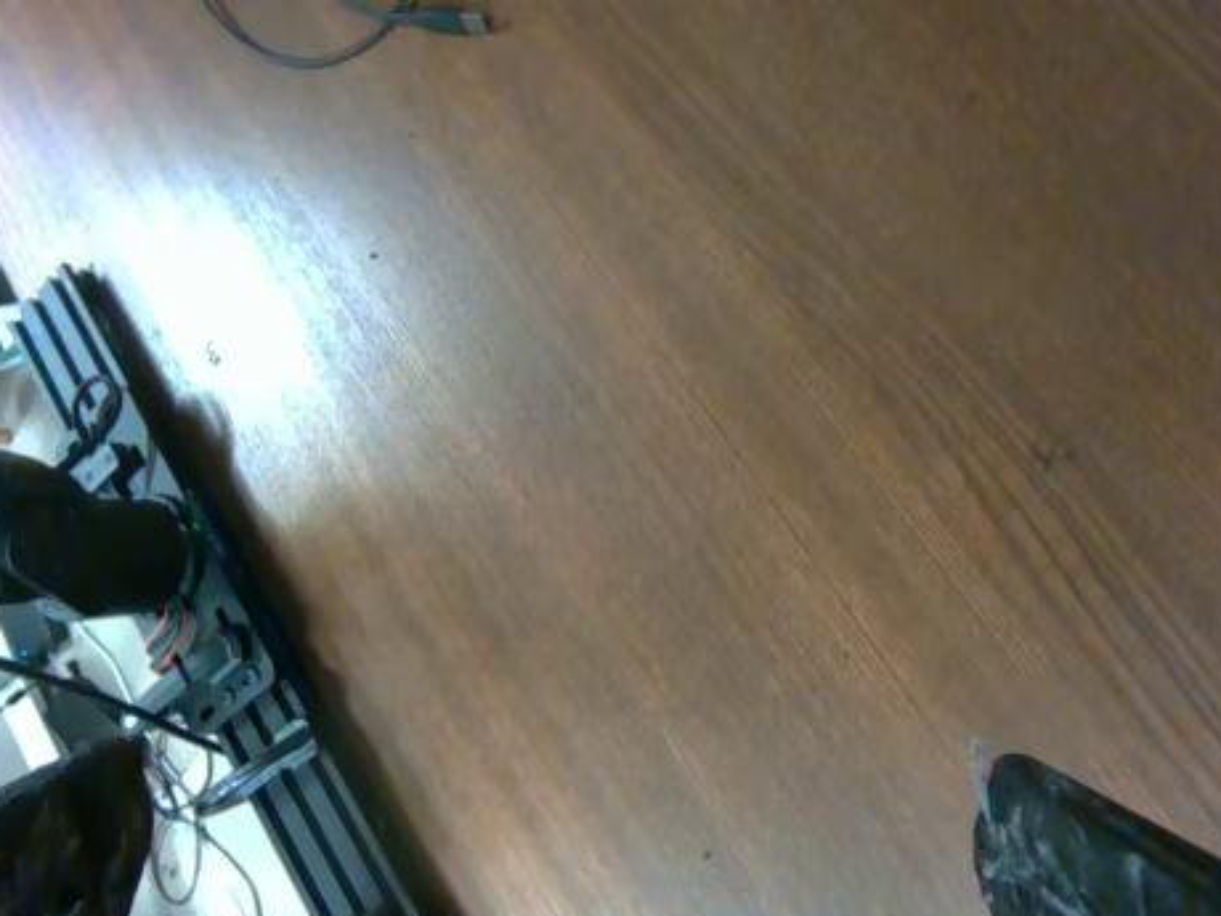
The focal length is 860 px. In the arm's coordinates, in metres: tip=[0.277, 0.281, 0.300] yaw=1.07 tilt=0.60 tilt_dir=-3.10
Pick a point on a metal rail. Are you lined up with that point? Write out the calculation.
Metal rail: pixel (280, 683)
Going straight down, the gripper lands at: (802, 606)
Error right in the picture ≈ -0.269 m
Error up in the picture ≈ -0.049 m
Picture right, in the arm's axes = (cos(yaw), sin(yaw)) = (cos(1.07), sin(1.07)) = (0.480, 0.877)
Picture up, in the arm's axes = (-sin(yaw), cos(yaw)) = (-0.877, 0.480)
Move = error right · picture right + error up · picture up = -0.269 · (0.480, 0.877) + (-0.049) · (-0.877, 0.480) = (-0.086, -0.259) m
New position = tip + move = (0.277, 0.281) + (-0.086, -0.259) = (0.191, 0.022) m
Distance to move = √((-0.086)² + (-0.259)²) = 0.273 m
Lined up (within 0.02 m)? 0.273 ≥ 0.02, so no
